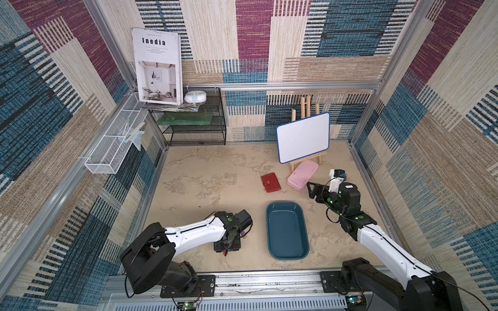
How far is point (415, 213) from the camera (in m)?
0.807
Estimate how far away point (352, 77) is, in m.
0.951
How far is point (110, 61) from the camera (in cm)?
80.8
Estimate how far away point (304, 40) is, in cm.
82.0
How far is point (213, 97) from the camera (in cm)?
96.8
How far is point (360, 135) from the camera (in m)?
1.190
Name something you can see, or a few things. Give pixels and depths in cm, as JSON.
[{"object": "black wire shelf", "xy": [213, 134], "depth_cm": 121.6}, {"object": "red leather wallet", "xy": [271, 183], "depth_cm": 103.1}, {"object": "green board on shelf", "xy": [166, 118], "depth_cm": 101.8}, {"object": "blue framed whiteboard", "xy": [306, 137], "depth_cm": 95.7}, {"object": "white wire basket", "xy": [107, 157], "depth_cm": 71.8}, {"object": "Inedia magazine", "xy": [160, 80], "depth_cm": 81.0}]
